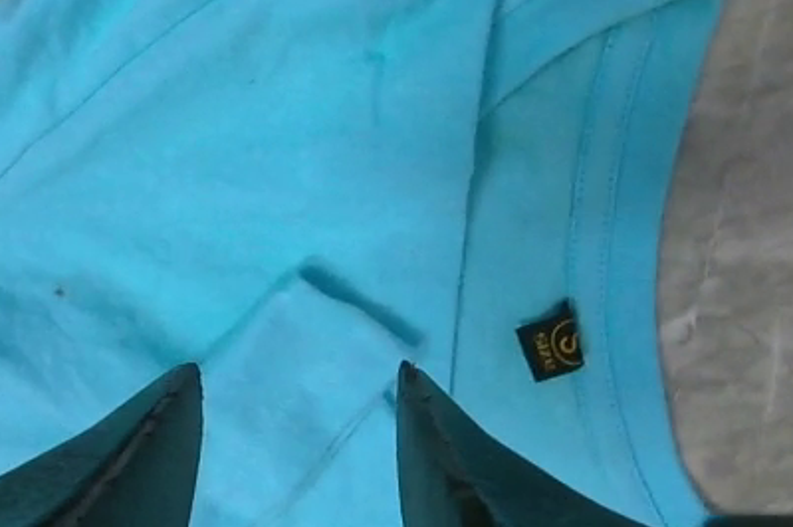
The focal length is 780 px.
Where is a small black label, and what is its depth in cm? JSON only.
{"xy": [552, 341], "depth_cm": 21.3}
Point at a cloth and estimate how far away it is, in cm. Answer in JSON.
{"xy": [361, 84], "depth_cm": 20.2}
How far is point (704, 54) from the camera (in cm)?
18.7
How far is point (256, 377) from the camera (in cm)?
23.6
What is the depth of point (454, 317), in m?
0.219
